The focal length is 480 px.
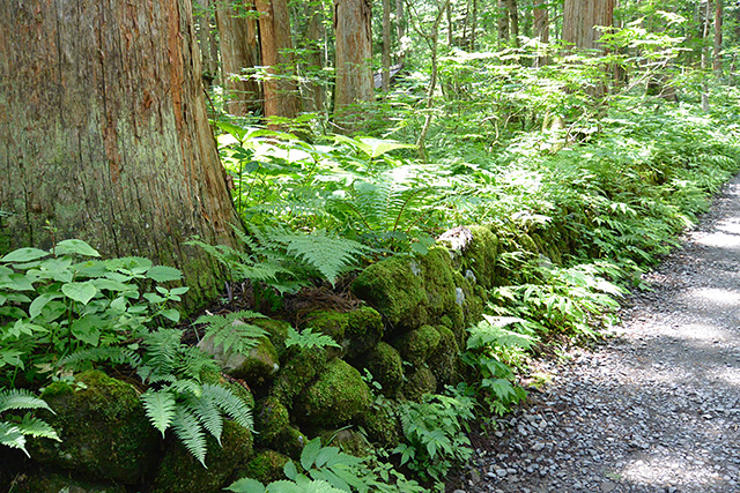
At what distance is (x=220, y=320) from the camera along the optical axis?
224cm

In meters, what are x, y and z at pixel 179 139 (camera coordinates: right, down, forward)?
(-1.09, -0.61, 2.73)

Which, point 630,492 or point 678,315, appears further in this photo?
point 678,315

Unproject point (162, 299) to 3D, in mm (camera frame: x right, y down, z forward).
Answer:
(-866, 222, 1991)

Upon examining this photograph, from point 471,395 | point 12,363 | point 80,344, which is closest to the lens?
point 12,363

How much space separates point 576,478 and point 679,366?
199cm

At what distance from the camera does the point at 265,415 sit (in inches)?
87.2

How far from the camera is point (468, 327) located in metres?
4.15

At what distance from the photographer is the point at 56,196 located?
235cm

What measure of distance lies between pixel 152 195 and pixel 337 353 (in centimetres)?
137

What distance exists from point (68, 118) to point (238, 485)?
190 cm

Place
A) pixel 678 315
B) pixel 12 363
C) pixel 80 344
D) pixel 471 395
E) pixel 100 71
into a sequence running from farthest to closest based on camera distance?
pixel 678 315, pixel 471 395, pixel 100 71, pixel 80 344, pixel 12 363

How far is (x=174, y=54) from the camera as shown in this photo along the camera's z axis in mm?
2672

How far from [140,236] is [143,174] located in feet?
1.08

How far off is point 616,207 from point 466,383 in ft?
14.1

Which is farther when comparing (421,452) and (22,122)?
(421,452)

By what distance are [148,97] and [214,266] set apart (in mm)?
999

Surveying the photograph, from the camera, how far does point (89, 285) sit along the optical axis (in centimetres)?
177

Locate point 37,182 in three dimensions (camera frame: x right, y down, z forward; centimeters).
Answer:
(-162, -31, 232)

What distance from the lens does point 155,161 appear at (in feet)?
8.50

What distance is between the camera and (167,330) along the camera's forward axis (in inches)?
83.7

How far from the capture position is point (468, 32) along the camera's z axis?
24.4 metres

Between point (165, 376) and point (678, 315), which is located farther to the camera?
point (678, 315)
